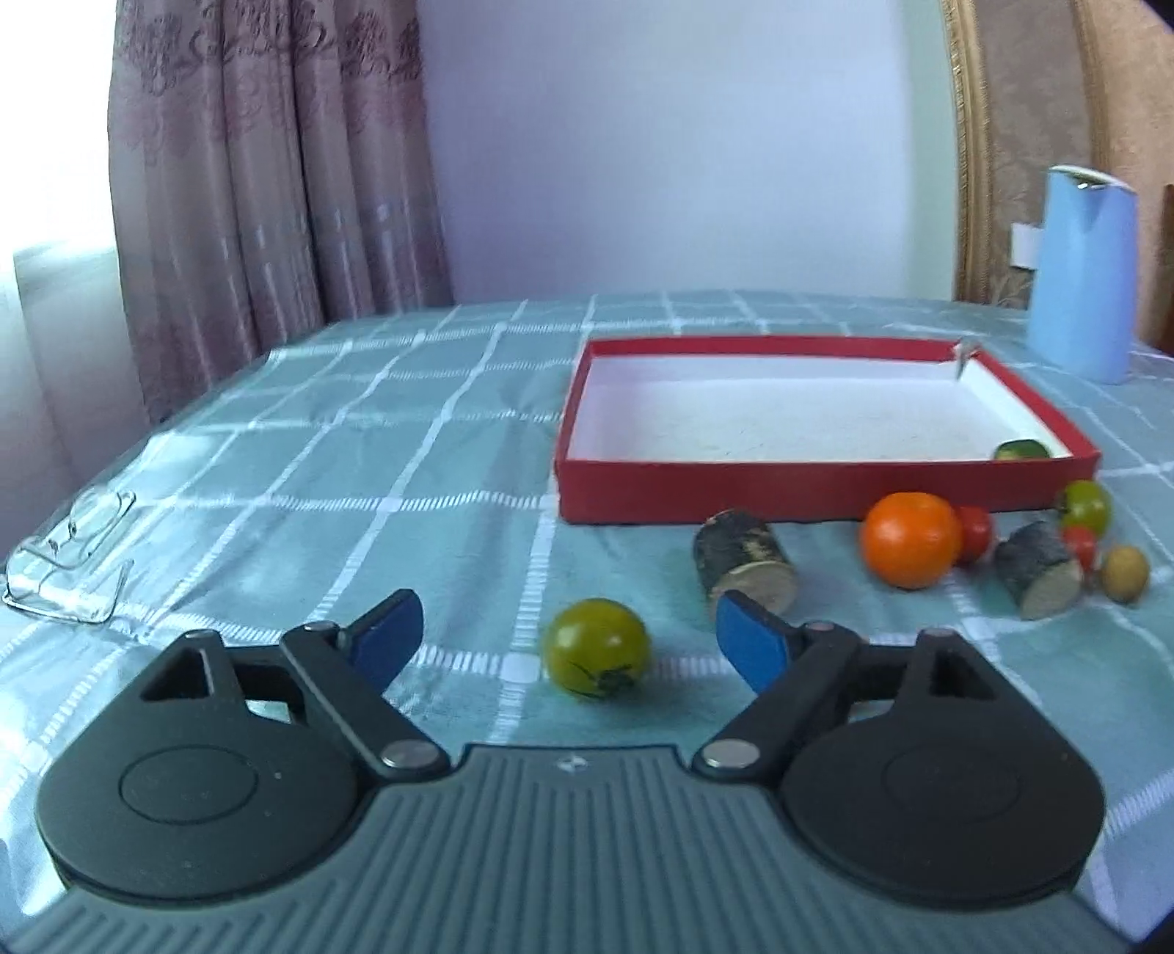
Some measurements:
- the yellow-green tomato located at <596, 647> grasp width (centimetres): 3.2
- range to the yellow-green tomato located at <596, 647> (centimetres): 15.4
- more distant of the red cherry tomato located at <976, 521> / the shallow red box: shallow red box
